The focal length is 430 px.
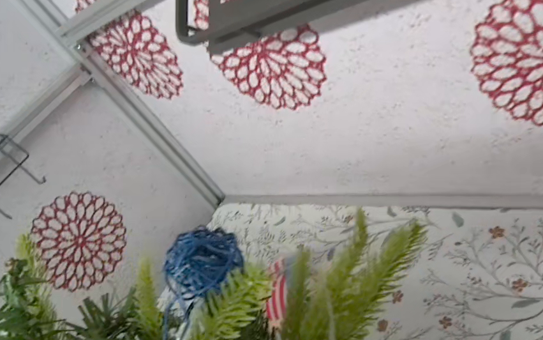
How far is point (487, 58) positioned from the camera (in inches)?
17.82

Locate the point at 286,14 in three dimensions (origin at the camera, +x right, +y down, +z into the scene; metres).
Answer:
(0.017, -0.140, 0.419)

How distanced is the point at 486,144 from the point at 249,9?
1.104ft

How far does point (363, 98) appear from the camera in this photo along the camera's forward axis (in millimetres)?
591

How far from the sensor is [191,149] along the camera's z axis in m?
0.95

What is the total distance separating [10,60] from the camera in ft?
2.59

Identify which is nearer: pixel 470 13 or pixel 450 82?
pixel 470 13

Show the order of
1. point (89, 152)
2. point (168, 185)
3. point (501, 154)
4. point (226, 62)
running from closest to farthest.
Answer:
point (501, 154), point (226, 62), point (89, 152), point (168, 185)

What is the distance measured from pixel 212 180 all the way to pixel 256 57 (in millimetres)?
425

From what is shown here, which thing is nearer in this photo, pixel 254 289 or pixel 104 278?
pixel 254 289

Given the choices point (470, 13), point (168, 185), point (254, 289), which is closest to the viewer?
point (254, 289)

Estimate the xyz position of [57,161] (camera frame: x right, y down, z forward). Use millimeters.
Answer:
(-380, -13, 829)

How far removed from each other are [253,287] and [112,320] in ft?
0.29

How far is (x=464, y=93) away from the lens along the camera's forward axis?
1.635 ft

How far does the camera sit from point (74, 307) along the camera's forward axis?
83.8cm

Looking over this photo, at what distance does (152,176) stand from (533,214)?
735mm

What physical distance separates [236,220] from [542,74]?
2.023 feet

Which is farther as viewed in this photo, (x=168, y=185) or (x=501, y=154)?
(x=168, y=185)

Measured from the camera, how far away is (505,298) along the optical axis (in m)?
0.45

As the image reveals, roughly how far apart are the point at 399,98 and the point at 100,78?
0.59 metres

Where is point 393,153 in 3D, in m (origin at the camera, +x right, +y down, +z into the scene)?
(0.188, -0.024, 0.632)

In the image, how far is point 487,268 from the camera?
48.6 centimetres

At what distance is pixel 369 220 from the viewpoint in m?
0.66
